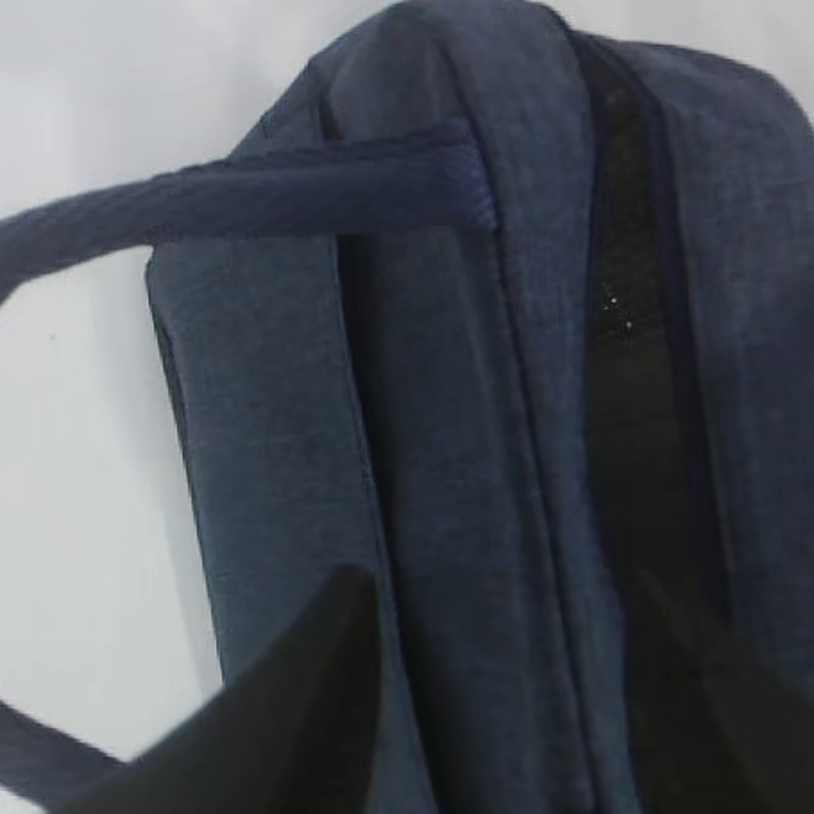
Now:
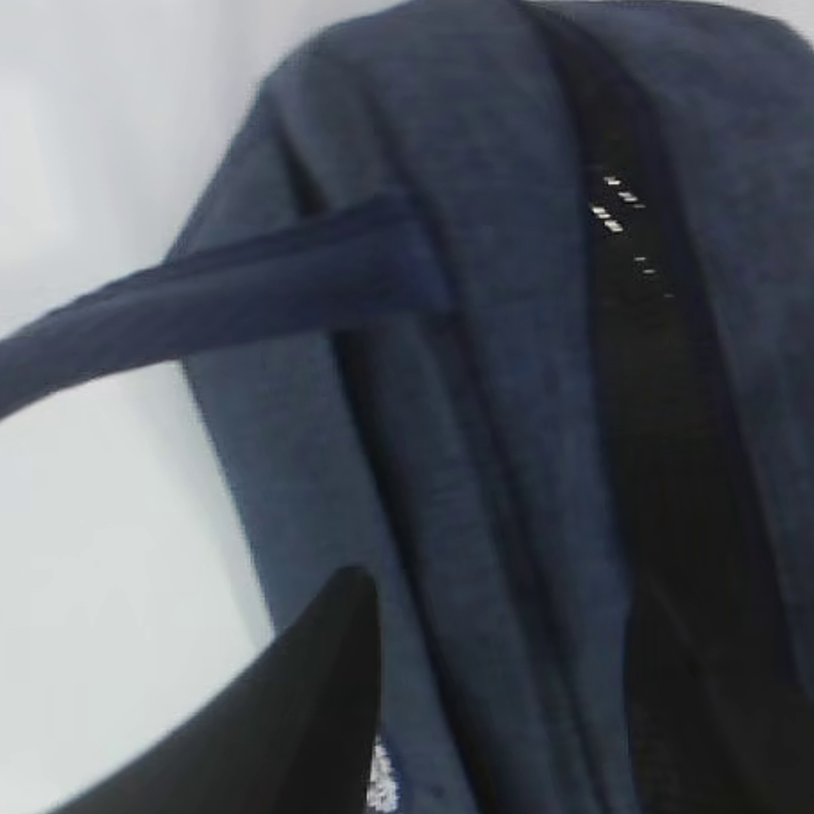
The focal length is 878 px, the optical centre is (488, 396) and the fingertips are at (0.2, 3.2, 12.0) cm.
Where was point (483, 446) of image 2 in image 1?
[506, 346]
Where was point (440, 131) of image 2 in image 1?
[497, 87]
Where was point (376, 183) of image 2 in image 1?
[439, 116]
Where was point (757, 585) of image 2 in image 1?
[706, 550]
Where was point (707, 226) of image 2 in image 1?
[694, 220]
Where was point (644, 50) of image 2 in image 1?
[660, 72]
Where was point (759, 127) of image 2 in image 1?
[746, 146]
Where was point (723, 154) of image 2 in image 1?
[715, 163]
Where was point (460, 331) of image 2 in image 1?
[499, 244]
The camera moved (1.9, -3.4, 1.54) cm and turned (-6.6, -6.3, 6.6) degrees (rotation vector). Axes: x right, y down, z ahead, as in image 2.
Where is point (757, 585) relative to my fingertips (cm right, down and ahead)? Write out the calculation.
Same point in image 1: (706, 550)
Lens distortion: small
Without the rotation = (706, 550) rotated by (6.6, 6.3, -6.6) degrees = (819, 419)
Shift in y = 419 - 585 = -166 px
Pixels from centre = 419 - 396 = 23 px
Depth = (focal length · move down - pixels from centre · move ahead) / shift = (878 · (-3.4) - 23 · 1.54) / (-166) = (-2985.2 - 35.42) / (-166) = -3020.62 / (-166) = 18.2 cm
Right of the camera = (x - centre x) · depth / focal length = (757 - 488) · 18.2 / 878 = 5.6 cm
Down from the camera = (y - centre y) · depth / focal length = (585 - 396) · 18.2 / 878 = 3.9 cm
Offset = (right, down, depth) - fingertips = (5.6, 3.9, 18.2) - (0.2, 3.2, 12.0) = (5.4, 0.7, 6.2) cm
Would the fingertips close on that exact spot? no
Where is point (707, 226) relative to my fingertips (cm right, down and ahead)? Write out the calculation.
Same point in image 1: (694, 220)
Lens distortion: small
Without the rotation = (694, 220) rotated by (6.6, 6.3, -6.6) degrees = (778, 74)
Shift in y = 74 - 226 = -152 px
Pixels from centre = 74 - 396 = -322 px
Depth = (focal length · move down - pixels from centre · move ahead) / shift = (878 · (-3.4) - (-322) · 1.54) / (-152) = (-2985.2 - (-495.88)) / (-152) = -2489.32 / (-152) = 16.4 cm
Right of the camera = (x - centre x) · depth / focal length = (707 - 488) · 16.4 / 878 = 4.1 cm
Down from the camera = (y - centre y) · depth / focal length = (226 - 396) · 16.4 / 878 = -3.2 cm
Offset = (right, down, depth) - fingertips = (4.1, -3.2, 16.4) - (0.2, 3.2, 12.0) = (3.9, -6.4, 4.4) cm
Would the fingertips close on that exact spot? no
